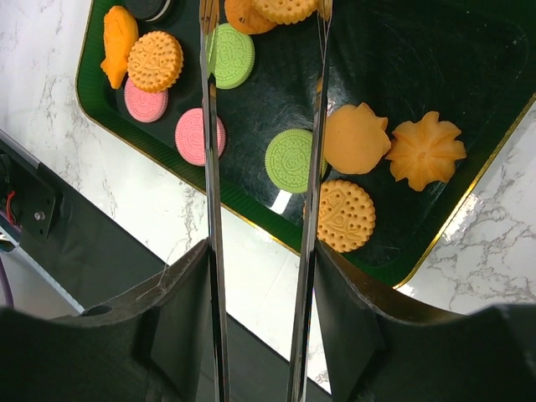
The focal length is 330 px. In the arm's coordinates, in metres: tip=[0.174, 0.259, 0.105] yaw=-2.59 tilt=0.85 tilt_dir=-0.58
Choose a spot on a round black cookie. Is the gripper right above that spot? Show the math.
Round black cookie: at (142, 12)
Spot straight below the gripper: (320, 216)
Error right in the image ≈ -0.141 m
Error up in the image ≈ 0.157 m
Image right, in the arm's axes = (cos(yaw), sin(yaw)) = (cos(-2.59), sin(-2.59)) = (-0.852, -0.524)
Image up, in the arm's axes = (-sin(yaw), cos(yaw)) = (0.524, -0.852)
Move = error right * image right + error up * image up = -0.141 * (-0.852, -0.524) + 0.157 * (0.524, -0.852) = (0.202, -0.060) m
Goal = tip + move = (0.174, 0.259) + (0.202, -0.060) = (0.376, 0.199) m
Length of the move = sqrt(0.202^2 + (-0.060)^2) = 0.211 m
Lined up (within 0.02 m)? 0.211 >= 0.02, so no
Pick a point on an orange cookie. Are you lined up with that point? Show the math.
Orange cookie: at (155, 59)
Spot straight below the gripper: (320, 216)
Error right in the image ≈ -0.127 m
Error up in the image ≈ 0.119 m
Image right, in the arm's axes = (cos(yaw), sin(yaw)) = (cos(-2.59), sin(-2.59)) = (-0.852, -0.524)
Image up, in the arm's axes = (-sin(yaw), cos(yaw)) = (0.524, -0.852)
Move = error right * image right + error up * image up = -0.127 * (-0.852, -0.524) + 0.119 * (0.524, -0.852) = (0.171, -0.035) m
Goal = tip + move = (0.174, 0.259) + (0.171, -0.035) = (0.345, 0.224) m
Length of the move = sqrt(0.171^2 + (-0.035)^2) = 0.175 m
Lined up (within 0.02 m)? 0.175 >= 0.02, so no
